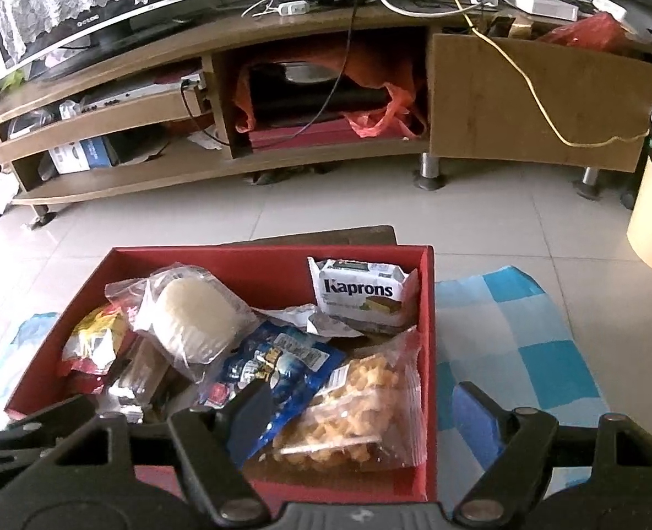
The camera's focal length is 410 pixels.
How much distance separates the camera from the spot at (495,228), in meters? About 0.749 m from the camera.
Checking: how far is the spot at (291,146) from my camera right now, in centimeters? I'd estimate 78.5 cm.
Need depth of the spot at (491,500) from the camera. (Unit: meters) The camera is 0.054 m from the spot at (491,500).
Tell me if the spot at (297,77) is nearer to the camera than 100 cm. Yes
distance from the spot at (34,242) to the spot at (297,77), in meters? Just about 0.868 m.
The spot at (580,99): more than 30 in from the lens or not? No
